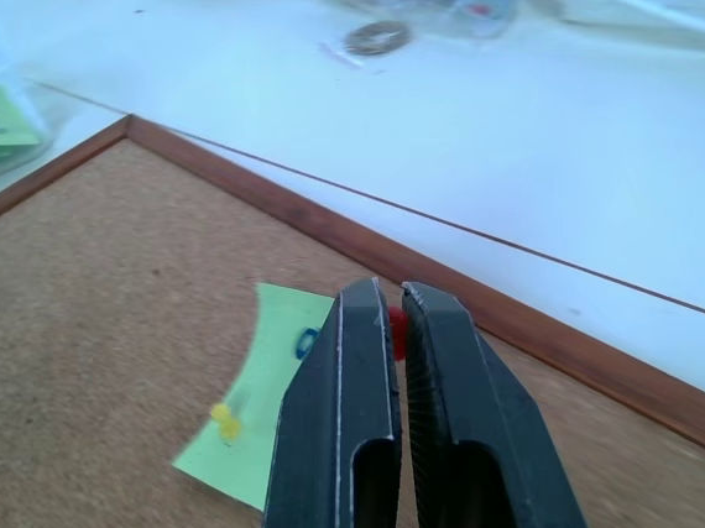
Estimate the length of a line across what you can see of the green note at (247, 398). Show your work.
Physical size: about 7.4 cm
Endpoints: (217, 489), (284, 288)
Apparent size = sqrt((284 - 217)^2 + (489 - 288)^2) = 212 px
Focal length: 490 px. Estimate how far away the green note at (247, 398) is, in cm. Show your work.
Distance = focal length * physical size / apparent size = 490 * 7.4 / 212 = 17.1 cm
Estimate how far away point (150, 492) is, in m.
0.159
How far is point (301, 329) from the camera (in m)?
0.183
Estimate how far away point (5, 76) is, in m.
0.406
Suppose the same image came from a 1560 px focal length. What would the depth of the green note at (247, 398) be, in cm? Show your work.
Distance = focal length * physical size / apparent size = 1560 * 7.4 / 212 = 54.5 cm
